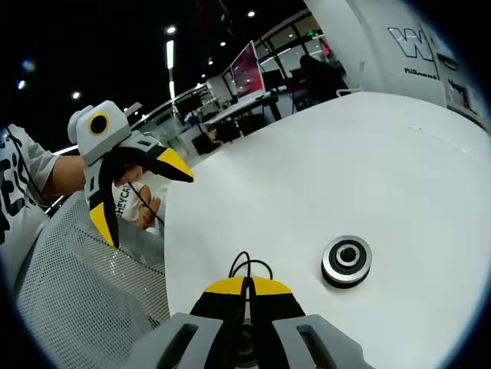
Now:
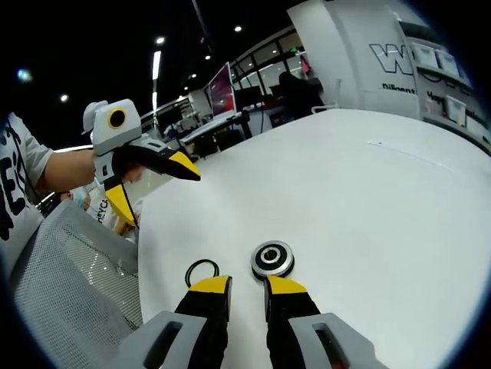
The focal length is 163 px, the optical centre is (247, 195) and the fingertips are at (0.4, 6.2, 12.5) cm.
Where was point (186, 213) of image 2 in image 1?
[215, 203]
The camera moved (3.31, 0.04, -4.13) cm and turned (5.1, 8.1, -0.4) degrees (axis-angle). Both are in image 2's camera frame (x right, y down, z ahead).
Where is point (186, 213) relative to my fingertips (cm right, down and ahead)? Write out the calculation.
Match in image 1: (215, 203)
Lens distortion: small
Without the rotation = (215, 203) rotated by (-5.1, -8.1, 0.4) degrees = (190, 218)
Shift in y = 218 - 213 = 5 px, too small to triangulate
Depth by eye: about 29.6 cm
Right of the camera: about -11.6 cm
Down from the camera: about 3.4 cm
From the fingertips = (right, down, depth) - fingertips = (-11.6, 3.4, 29.6) - (0.4, 6.2, 12.5) = (-12.0, -2.8, 17.1) cm
Is that point where the fingertips would close? no
